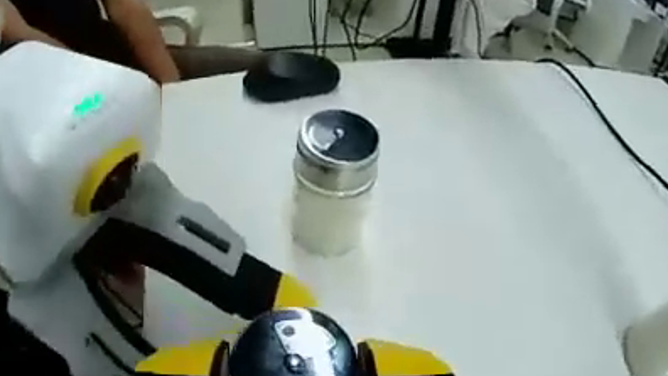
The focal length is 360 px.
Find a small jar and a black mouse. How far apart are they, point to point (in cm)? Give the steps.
Small jar: at (336, 159), depth: about 17.3 cm
Black mouse: at (287, 75), depth: about 35.3 cm
Gap across the image: about 10.4 cm
Depth gap = 35.3 - 17.3 = 18.0 cm
Total distance = sqrt(gap across the image^2 + depth gap^2) = sqrt(10.4^2 + 18.0^2) = 20.8 cm
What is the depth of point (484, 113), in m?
0.348
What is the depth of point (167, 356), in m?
0.091
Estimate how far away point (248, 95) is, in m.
0.360
